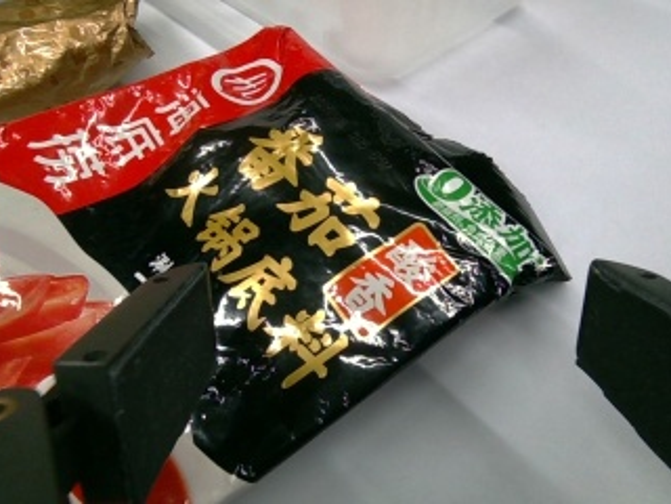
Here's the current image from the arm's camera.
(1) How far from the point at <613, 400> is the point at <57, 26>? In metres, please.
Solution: 0.222 metres
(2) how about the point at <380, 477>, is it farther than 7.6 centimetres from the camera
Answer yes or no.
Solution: Yes
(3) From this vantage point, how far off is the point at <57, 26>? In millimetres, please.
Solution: 182 millimetres
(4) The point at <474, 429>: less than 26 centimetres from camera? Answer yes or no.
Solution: Yes
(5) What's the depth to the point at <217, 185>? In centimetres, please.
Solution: 13.5 centimetres
